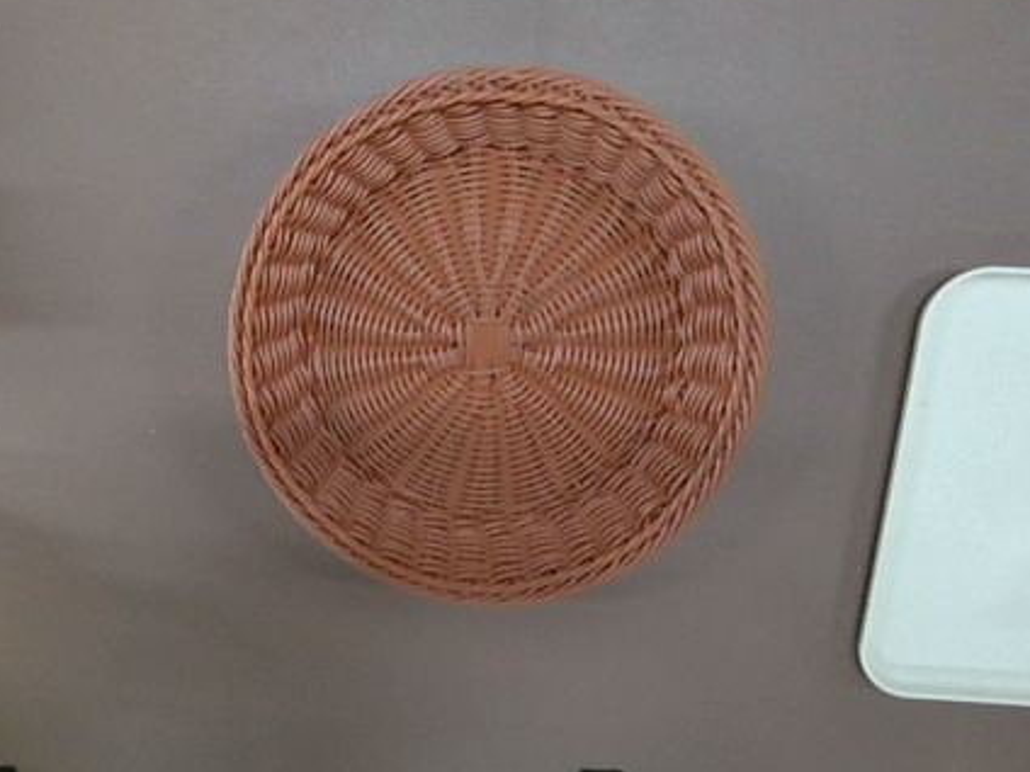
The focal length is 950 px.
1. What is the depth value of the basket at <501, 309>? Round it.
Around 22 inches
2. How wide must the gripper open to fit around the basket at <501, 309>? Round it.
Around 11 inches
